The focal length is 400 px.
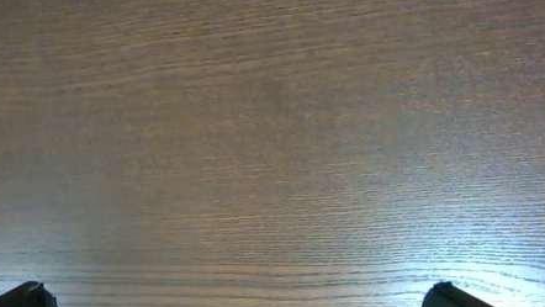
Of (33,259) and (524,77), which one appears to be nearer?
(524,77)

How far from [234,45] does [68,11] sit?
126mm

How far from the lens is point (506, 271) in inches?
11.65

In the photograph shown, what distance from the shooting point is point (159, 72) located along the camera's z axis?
0.285m

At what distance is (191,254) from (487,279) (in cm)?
21.6

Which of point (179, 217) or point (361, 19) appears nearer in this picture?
point (361, 19)

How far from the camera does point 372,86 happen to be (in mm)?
279

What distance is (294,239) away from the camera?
300 mm

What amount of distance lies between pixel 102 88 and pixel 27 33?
0.233ft

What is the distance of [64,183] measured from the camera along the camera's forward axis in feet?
0.994

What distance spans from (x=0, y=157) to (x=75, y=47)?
111mm

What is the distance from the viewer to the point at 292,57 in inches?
10.95

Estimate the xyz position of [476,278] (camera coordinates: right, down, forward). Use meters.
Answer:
(0.145, 0.089, 0.298)

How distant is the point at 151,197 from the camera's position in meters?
0.301

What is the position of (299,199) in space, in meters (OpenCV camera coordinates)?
(0.019, 0.033, 0.295)

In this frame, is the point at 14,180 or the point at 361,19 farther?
the point at 14,180

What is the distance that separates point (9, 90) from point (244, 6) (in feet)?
0.635

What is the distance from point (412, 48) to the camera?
27.3cm

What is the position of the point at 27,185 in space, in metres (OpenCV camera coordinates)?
(-0.198, 0.026, 0.305)

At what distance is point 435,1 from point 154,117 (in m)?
0.206

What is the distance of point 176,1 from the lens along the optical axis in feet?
0.904
